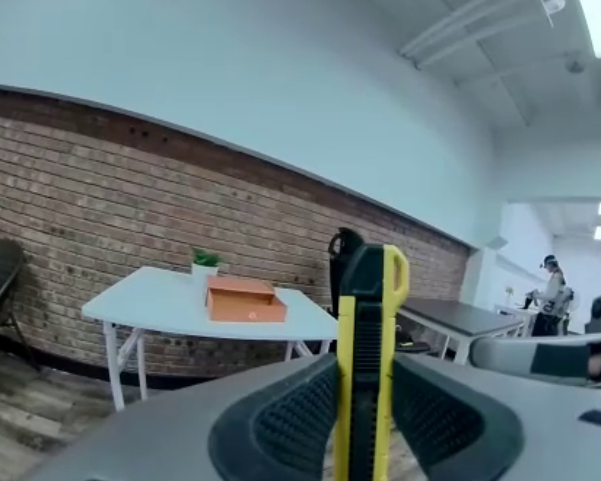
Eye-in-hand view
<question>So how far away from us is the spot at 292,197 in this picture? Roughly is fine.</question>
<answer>The camera is 1.4 m from the spot at 292,197.</answer>
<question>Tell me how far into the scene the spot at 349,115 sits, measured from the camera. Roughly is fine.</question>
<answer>Approximately 1.4 m.</answer>
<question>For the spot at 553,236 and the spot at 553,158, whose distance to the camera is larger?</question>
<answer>The spot at 553,236, by depth.</answer>
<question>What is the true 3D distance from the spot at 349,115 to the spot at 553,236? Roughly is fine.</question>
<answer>Somewhere around 6.5 m.</answer>
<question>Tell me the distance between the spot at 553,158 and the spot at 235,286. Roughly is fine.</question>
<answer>Estimated: 3.3 m.</answer>
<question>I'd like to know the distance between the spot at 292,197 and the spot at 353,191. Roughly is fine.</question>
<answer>Approximately 0.4 m.</answer>
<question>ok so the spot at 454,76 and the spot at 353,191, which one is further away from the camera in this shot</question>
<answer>I'd go with the spot at 454,76.</answer>
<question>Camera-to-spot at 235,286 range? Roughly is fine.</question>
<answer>Close to 0.8 m.</answer>
